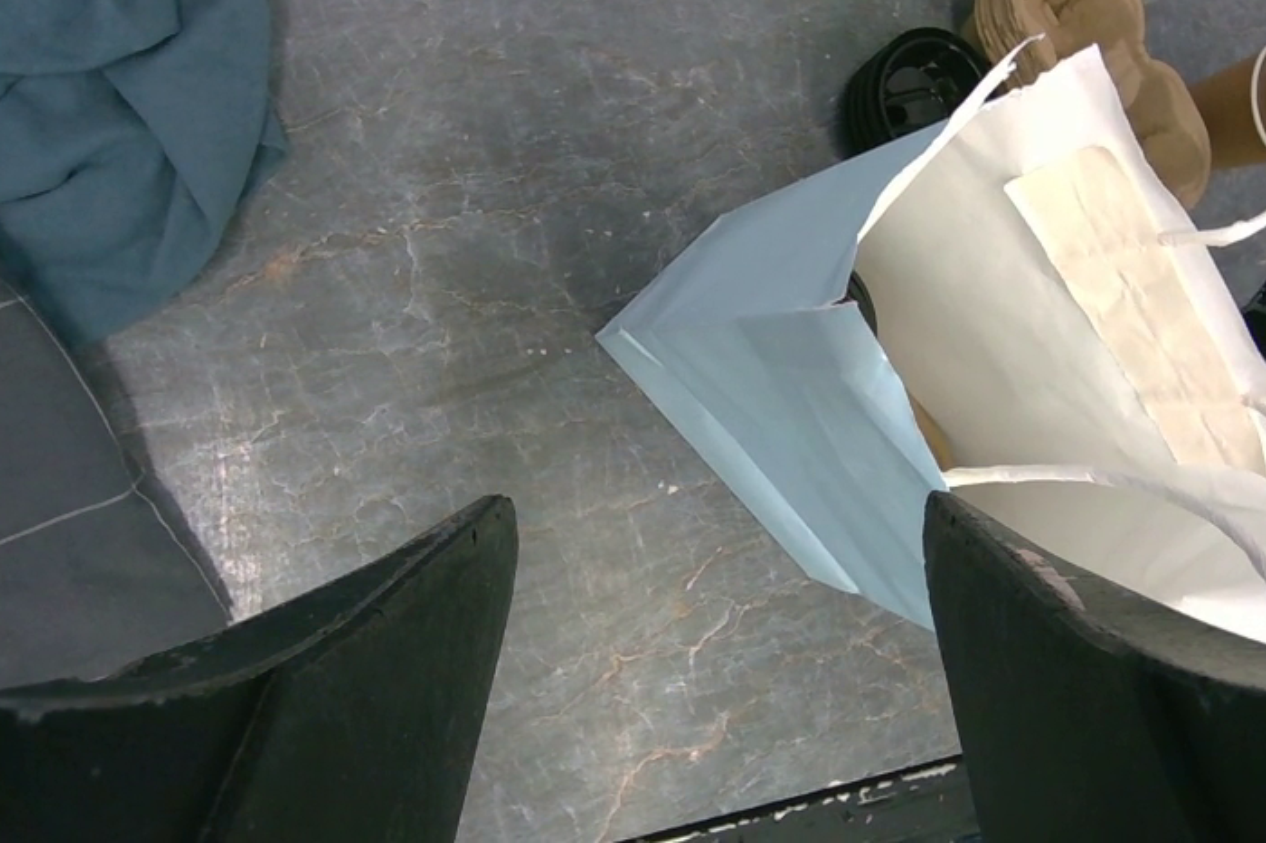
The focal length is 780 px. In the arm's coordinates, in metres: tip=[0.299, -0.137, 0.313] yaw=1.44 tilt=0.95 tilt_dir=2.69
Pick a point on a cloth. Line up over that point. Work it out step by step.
Cloth: pixel (114, 132)
Where the gripper would land: (496, 448)
Gap right in the picture ~ -0.160 m
Gap up in the picture ~ 0.136 m
Picture right, in the arm's axes = (cos(yaw), sin(yaw)) = (cos(1.44), sin(1.44)) = (0.130, 0.991)
Picture up, in the arm's axes = (-sin(yaw), cos(yaw)) = (-0.991, 0.130)
Move = gap right * picture right + gap up * picture up = -0.160 * (0.130, 0.991) + 0.136 * (-0.991, 0.130) = (-0.156, -0.141) m
Target = tip + move = (0.299, -0.137) + (-0.156, -0.141) = (0.143, -0.278) m
Length of the move = sqrt((-0.156)**2 + (-0.141)**2) = 0.210 m
Lined up before the move (within 0.02 m)? 0.210 >= 0.02, so no
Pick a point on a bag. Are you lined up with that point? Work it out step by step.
Bag: pixel (1062, 344)
Where the gripper would land: (496, 448)
Gap right in the picture ~ 0.199 m
Gap up in the picture ~ 0.046 m
Picture right, in the arm's axes = (cos(yaw), sin(yaw)) = (cos(1.44), sin(1.44)) = (0.130, 0.991)
Picture up, in the arm's axes = (-sin(yaw), cos(yaw)) = (-0.991, 0.130)
Move = gap right * picture right + gap up * picture up = 0.199 * (0.130, 0.991) + 0.046 * (-0.991, 0.130) = (-0.020, 0.203) m
Target = tip + move = (0.299, -0.137) + (-0.020, 0.203) = (0.279, 0.066) m
Length of the move = sqrt((-0.020)**2 + 0.203**2) = 0.204 m
Lined up (within 0.02 m)? 0.204 >= 0.02, so no
